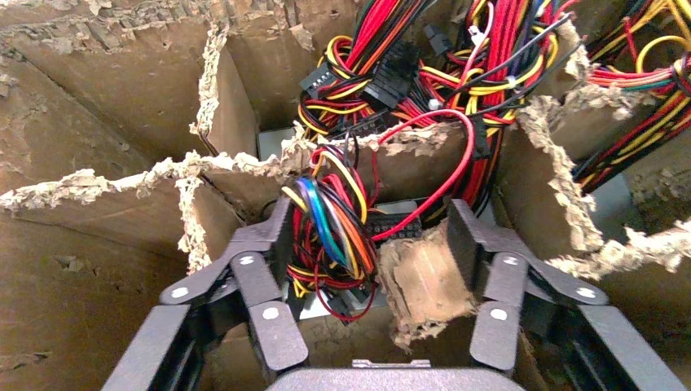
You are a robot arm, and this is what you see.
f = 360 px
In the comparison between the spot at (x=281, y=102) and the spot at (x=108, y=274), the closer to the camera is the spot at (x=108, y=274).
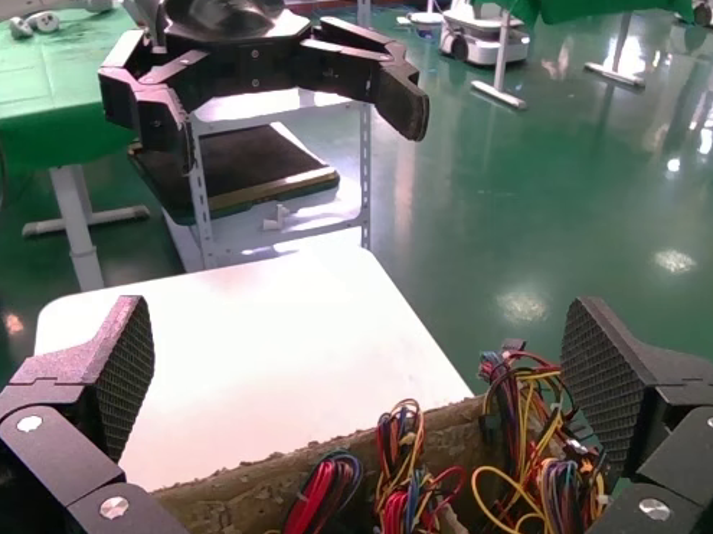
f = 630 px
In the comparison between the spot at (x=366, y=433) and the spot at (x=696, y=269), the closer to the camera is the spot at (x=366, y=433).
